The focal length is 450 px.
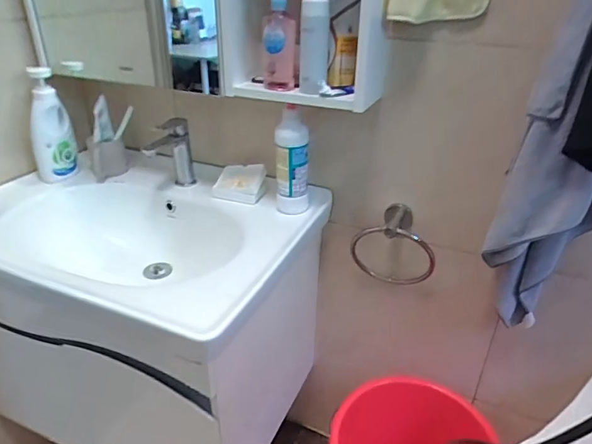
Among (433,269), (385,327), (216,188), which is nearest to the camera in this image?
(433,269)

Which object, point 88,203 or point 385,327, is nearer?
point 88,203

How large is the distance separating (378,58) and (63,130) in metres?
0.733

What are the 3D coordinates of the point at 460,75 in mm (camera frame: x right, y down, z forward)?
(278, -247, 762)

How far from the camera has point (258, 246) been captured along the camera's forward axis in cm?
101.9

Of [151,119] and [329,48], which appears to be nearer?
[329,48]

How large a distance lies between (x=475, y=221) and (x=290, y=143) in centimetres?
40.5

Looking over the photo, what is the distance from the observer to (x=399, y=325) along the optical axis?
1.230 metres

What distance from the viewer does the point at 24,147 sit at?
1.080 metres

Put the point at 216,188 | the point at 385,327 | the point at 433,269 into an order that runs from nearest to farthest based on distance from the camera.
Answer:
the point at 433,269 → the point at 216,188 → the point at 385,327

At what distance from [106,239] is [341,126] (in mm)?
594

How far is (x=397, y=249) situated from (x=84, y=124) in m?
0.820

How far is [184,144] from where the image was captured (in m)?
1.011

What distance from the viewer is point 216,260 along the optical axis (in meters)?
1.045

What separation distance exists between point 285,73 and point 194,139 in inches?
11.30

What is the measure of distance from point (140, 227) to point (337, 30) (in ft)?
1.993

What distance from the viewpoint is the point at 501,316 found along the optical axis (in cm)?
90.7

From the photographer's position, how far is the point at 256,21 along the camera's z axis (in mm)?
835

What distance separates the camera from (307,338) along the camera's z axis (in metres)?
1.137

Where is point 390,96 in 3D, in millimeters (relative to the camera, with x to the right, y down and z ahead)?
(168, -223, 802)

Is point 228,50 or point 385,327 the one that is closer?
point 228,50

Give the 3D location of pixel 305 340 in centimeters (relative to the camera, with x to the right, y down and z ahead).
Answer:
(2.4, 29.8, 113.5)

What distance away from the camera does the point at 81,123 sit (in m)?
1.123
